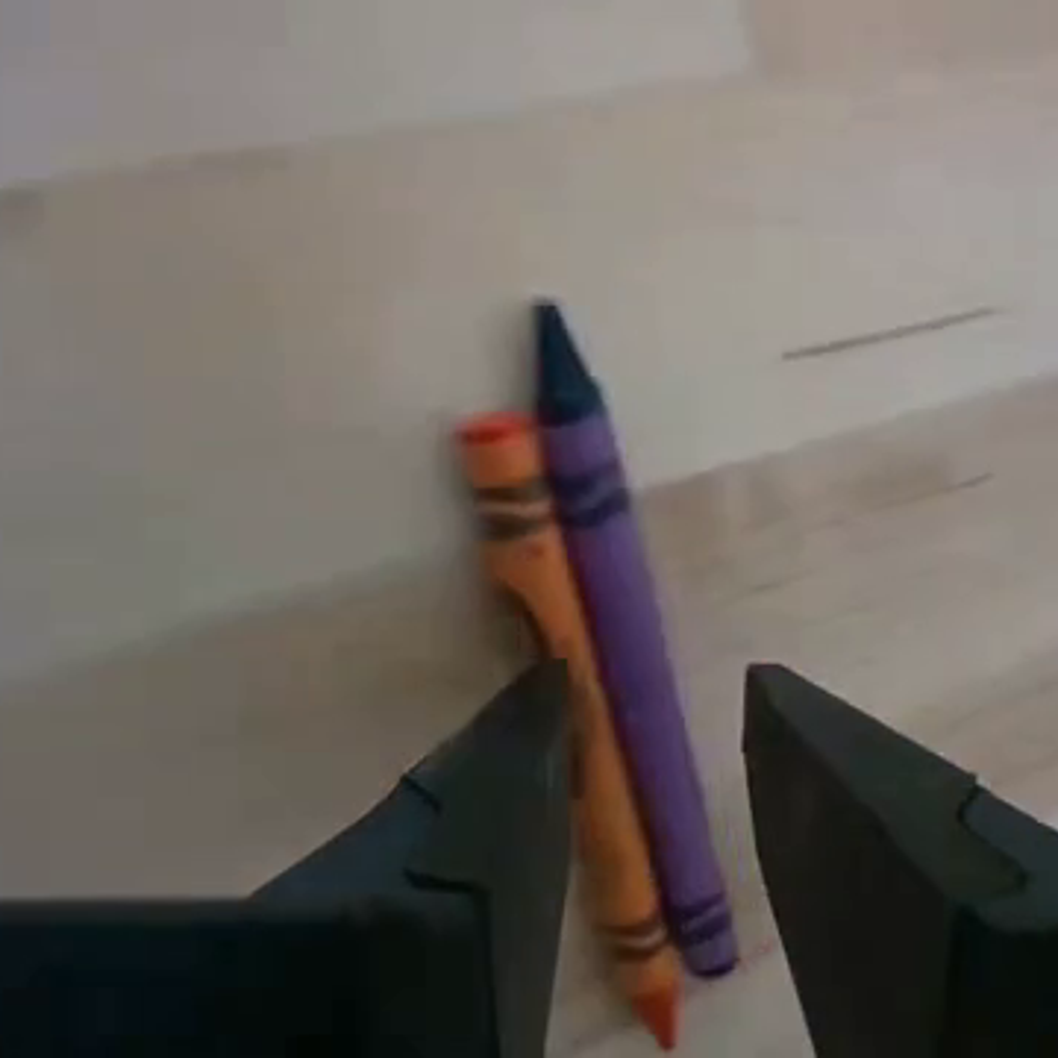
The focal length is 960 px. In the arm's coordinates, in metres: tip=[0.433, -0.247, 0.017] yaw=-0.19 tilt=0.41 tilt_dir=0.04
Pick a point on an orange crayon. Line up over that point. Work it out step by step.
Orange crayon: pixel (556, 603)
Spot straight below the gripper: (632, 677)
Gap right in the picture ≈ -0.009 m
Gap up in the picture ≈ 0.010 m
Picture right, in the arm's axes = (cos(yaw), sin(yaw)) = (cos(-0.19), sin(-0.19)) = (0.982, -0.189)
Picture up, in the arm's axes = (-sin(yaw), cos(yaw)) = (0.189, 0.982)
Move = gap right · picture right + gap up · picture up = -0.009 · (0.982, -0.189) + 0.010 · (0.189, 0.982) = (-0.007, 0.012) m
New position = tip + move = (0.433, -0.247) + (-0.007, 0.012) = (0.426, -0.235) m
Distance to move = √((-0.007)² + 0.012²) = 0.014 m
Lined up already (within 0.02 m)? 0.014 < 0.02, so yes
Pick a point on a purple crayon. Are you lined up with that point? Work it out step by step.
Purple crayon: pixel (624, 603)
Spot straight below the gripper: (632, 677)
Gap right in the picture ≈ -0.001 m
Gap up in the picture ≈ 0.010 m
Picture right, in the arm's axes = (cos(yaw), sin(yaw)) = (cos(-0.19), sin(-0.19)) = (0.982, -0.189)
Picture up, in the arm's axes = (-sin(yaw), cos(yaw)) = (0.189, 0.982)
Move = gap right · picture right + gap up · picture up = -0.001 · (0.982, -0.189) + 0.010 · (0.189, 0.982) = (0.001, 0.010) m
New position = tip + move = (0.433, -0.247) + (0.001, 0.010) = (0.434, -0.237) m
Distance to move = √(0.001² + 0.010²) = 0.010 m
Lined up (within 0.02 m)? 0.010 < 0.02, so yes
